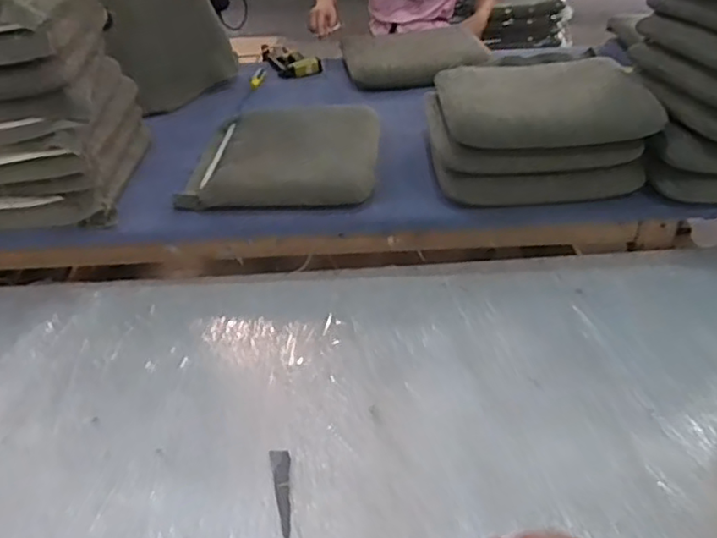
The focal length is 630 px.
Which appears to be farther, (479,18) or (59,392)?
(479,18)

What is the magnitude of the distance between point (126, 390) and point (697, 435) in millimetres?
1022

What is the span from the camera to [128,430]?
3.694 feet

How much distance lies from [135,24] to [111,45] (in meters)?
0.092

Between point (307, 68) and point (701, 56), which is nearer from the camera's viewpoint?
point (701, 56)

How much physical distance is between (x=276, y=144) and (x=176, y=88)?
598 millimetres

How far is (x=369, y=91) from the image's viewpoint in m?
1.926

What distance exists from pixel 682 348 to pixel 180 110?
1.454 meters

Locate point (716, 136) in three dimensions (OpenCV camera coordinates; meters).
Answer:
(0.738, -0.273, 1.307)

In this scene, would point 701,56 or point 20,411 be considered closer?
point 20,411

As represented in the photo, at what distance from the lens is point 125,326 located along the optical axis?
1.355 m

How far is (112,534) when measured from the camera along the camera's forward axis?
3.186 ft

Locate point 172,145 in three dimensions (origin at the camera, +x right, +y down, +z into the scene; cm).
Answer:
(-49.6, -32.8, 168.8)

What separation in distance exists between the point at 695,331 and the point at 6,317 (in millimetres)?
1423

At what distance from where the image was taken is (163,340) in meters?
1.325

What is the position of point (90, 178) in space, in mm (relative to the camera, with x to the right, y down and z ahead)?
(-563, -189, 1331)

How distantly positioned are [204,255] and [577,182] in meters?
0.878

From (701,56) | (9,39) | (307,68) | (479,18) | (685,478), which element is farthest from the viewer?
(479,18)

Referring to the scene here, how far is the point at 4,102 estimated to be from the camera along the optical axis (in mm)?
1267

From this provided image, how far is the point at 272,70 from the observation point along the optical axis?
2018 millimetres

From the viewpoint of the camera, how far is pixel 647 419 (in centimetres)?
109.4

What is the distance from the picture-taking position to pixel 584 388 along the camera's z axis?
45.37 inches

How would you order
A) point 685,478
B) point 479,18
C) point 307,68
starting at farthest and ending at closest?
1. point 479,18
2. point 307,68
3. point 685,478
